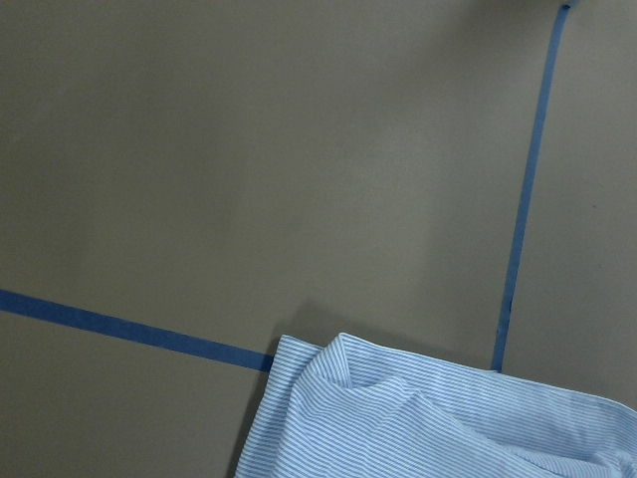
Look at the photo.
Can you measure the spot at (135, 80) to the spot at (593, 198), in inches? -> roughly 14.2 in
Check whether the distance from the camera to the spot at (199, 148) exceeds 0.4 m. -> nope
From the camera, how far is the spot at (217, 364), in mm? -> roughly 266 mm
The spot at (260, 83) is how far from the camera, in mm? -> roughly 289 mm
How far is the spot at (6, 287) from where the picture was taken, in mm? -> roughly 232 mm
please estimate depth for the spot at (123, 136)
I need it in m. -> roughly 0.257 m
